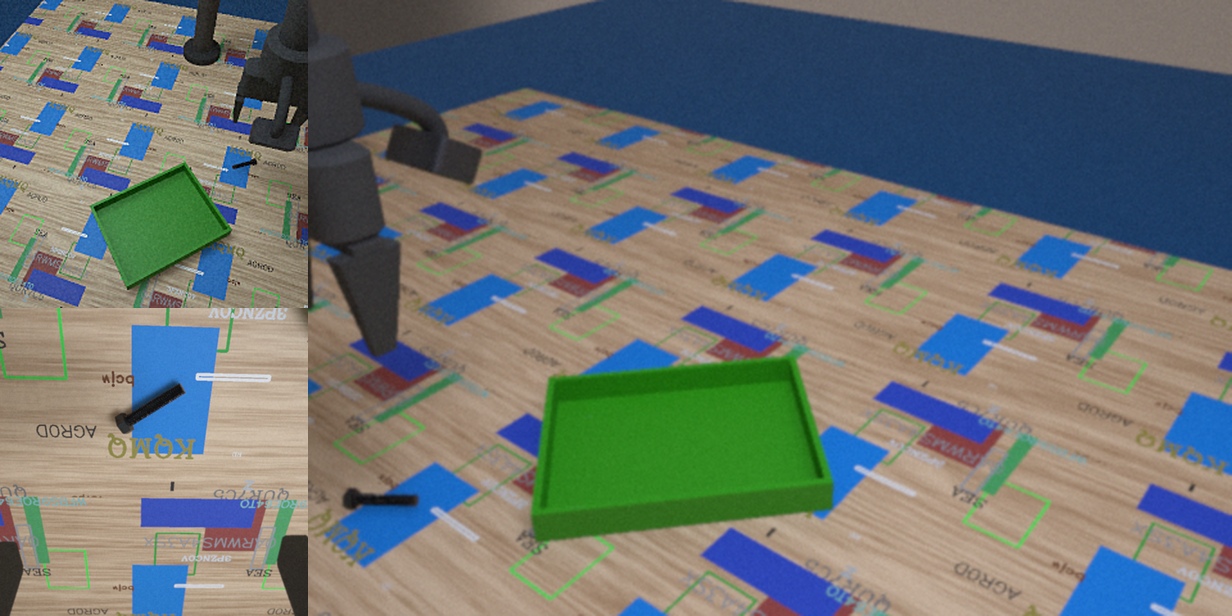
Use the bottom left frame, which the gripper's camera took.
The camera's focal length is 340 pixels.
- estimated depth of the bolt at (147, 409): 208 mm
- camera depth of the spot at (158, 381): 208 mm
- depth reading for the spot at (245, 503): 263 mm
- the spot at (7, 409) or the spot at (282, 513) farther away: The spot at (282, 513)
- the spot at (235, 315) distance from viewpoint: 189 mm
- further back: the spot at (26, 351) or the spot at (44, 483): The spot at (44, 483)
